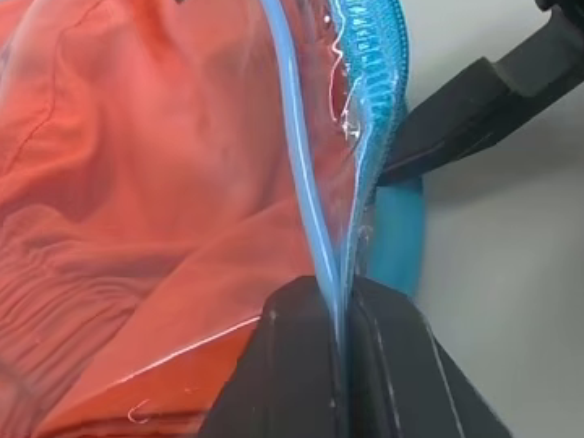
1. I want the one farther from the camera, point (432, 274) or point (39, 364).
Point (432, 274) is more distant.
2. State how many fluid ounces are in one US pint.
There are 16 US fluid ounces in one US pint.
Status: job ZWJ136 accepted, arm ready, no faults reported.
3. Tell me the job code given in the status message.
ZWJ136
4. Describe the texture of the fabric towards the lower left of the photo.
Gathered and wrinkled
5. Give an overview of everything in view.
A clear plastic bag with blue edging and a blue zip holds red-orange fabric, on a plain pale grey surface. Dark gripper fingers are at the bottom edge, close against the bag's blue edging. Another black, angular part reaches in from the upper right.
6. Find the depth of point (451, 422). A rough figure will do.
Maybe 64mm.
7. What's the distance from my viewpoint to the blue zipper @ (357, 41)? A rough figure will do.
The depth is 107mm.
